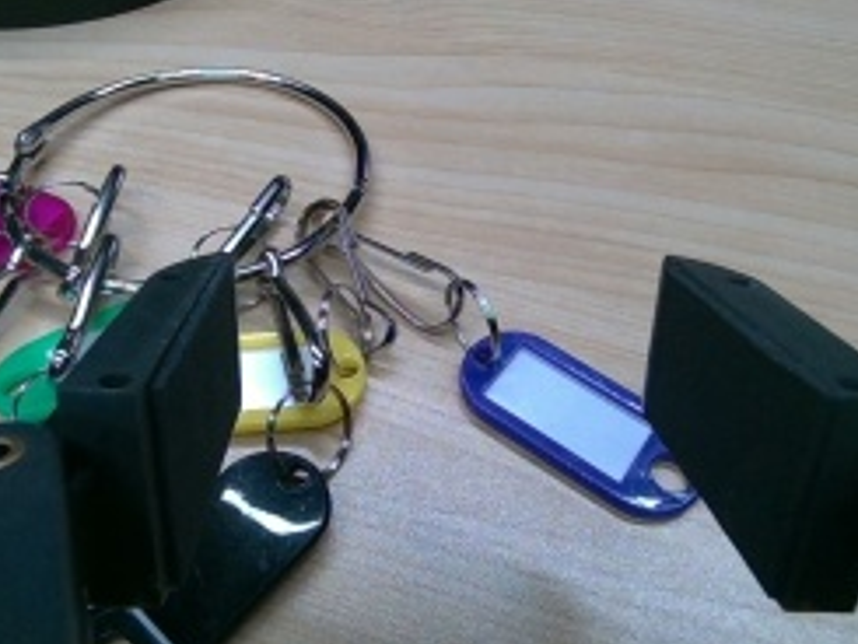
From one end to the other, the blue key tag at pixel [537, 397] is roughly 4.8cm.
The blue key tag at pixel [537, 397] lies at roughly 14.2cm from the camera.
